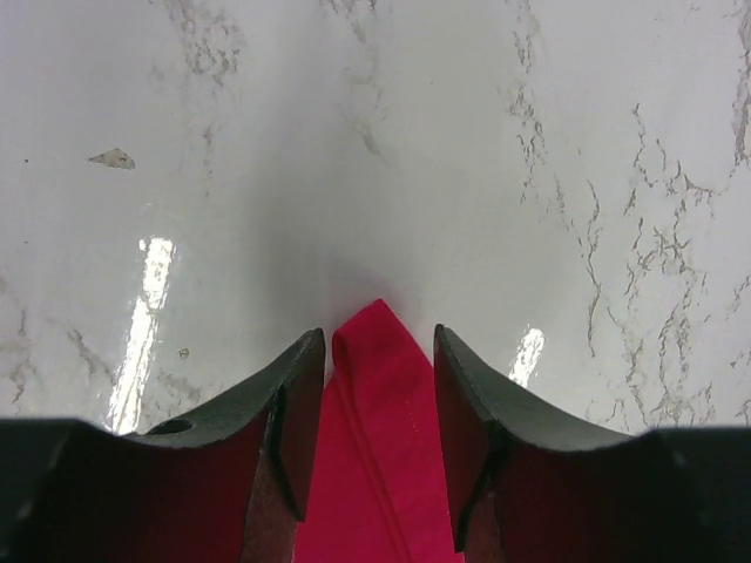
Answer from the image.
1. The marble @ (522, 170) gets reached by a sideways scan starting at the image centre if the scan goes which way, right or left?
right
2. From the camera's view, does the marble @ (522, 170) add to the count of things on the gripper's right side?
yes
